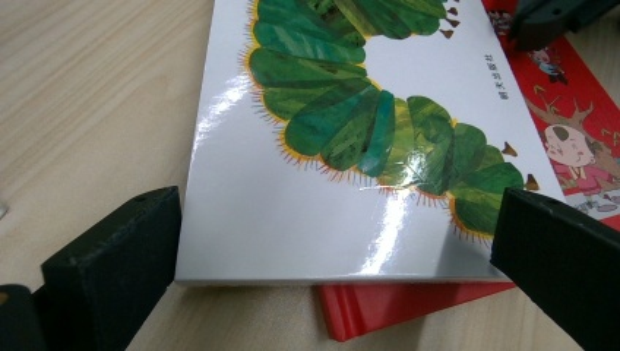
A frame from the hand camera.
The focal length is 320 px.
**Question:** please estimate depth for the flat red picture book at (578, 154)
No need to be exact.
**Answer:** 14 centimetres

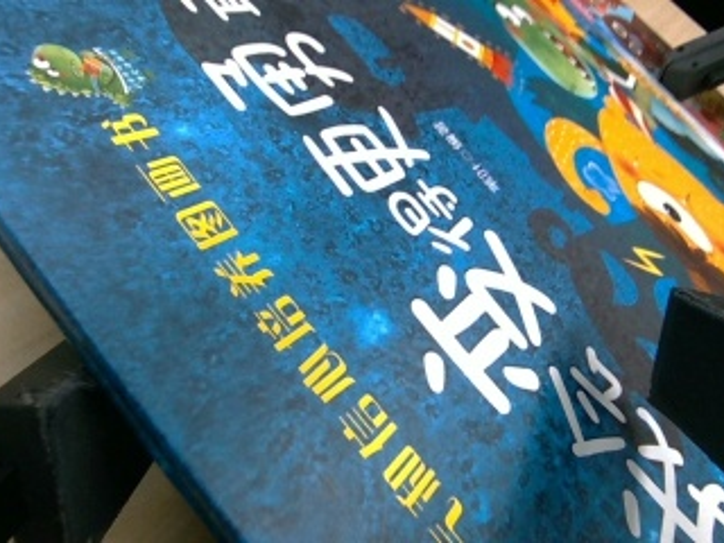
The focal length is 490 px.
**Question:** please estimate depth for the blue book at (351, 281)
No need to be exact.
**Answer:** 8 centimetres

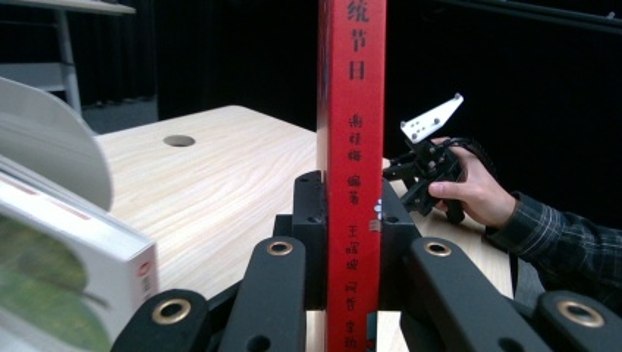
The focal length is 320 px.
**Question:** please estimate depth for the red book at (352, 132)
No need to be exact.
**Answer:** 7 centimetres

